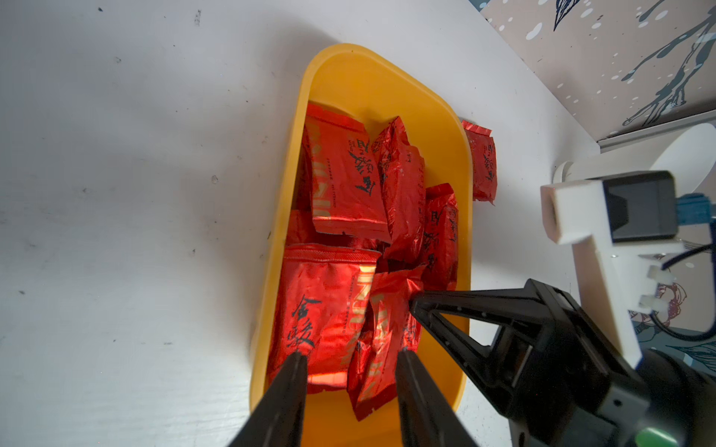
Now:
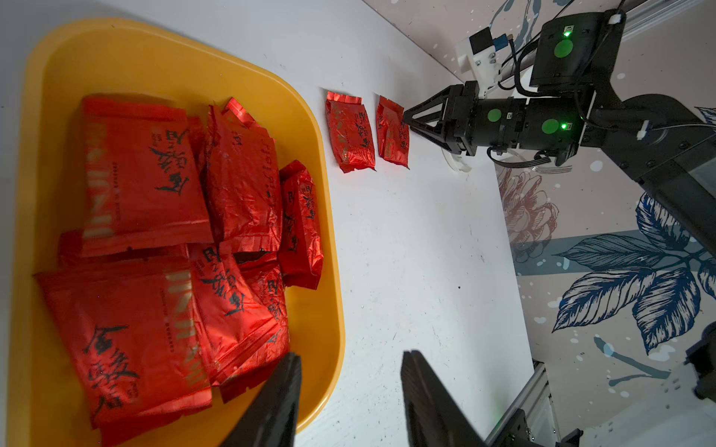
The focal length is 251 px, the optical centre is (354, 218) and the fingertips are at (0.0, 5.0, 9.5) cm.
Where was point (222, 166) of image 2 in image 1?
[397, 178]
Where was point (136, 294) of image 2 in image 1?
[336, 275]
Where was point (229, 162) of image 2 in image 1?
[402, 176]
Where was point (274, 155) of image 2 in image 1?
[424, 175]
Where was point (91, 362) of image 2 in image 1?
[293, 325]
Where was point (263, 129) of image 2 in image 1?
[416, 149]
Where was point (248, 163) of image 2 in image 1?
[411, 179]
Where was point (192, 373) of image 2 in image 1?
[347, 355]
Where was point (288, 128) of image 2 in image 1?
[441, 152]
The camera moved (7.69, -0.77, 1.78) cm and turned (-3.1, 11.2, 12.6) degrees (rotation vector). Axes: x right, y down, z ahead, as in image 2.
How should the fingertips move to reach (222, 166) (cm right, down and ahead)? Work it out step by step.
Same point in image 1: (397, 178)
Lens distortion: small
With the camera's turn undone = (397, 178) rotated by (3.1, -11.2, -12.6) degrees = (337, 161)
Parallax in x = 337 − 222 = 115 px
Pixels from centre = 337 − 354 = -17 px
Depth = (focal length × move right − pixels from centre × move ahead) ÷ parallax = (251 × 7.69 − (-17) × 1.78) ÷ 115 = (1930.19 − (-30.26)) ÷ 115 = 1960.45 ÷ 115 = 17.0 cm
Right of the camera ≈ -8.9 cm
Down from the camera ≈ -3.3 cm
From the fingertips = (right, down, depth) − fingertips = (-8.9, -3.3, 17.0) − (0.0, 5.0, 9.5) = (-8.9, -8.3, 7.5) cm
Between the fingers? no
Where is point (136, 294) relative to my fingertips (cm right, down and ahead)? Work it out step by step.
Same point in image 1: (336, 275)
Lens distortion: small
With the camera's turn undone = (336, 275) rotated by (3.1, -11.2, -12.6) degrees = (298, 270)
Parallax in x = 298 − 136 = 162 px
Pixels from centre = 298 − 354 = -56 px
Depth = (focal length × move right − pixels from centre × move ahead) ÷ parallax = (251 × 7.69 − (-56) × 1.78) ÷ 162 = (1930.19 − (-99.68)) ÷ 162 = 2029.87 ÷ 162 = 12.5 cm
Right of the camera ≈ -10.9 cm
Down from the camera ≈ 3.6 cm
From the fingertips = (right, down, depth) − fingertips = (-10.9, 3.6, 12.5) − (0.0, 5.0, 9.5) = (-10.9, -1.4, 3.0) cm
Between the fingers? no
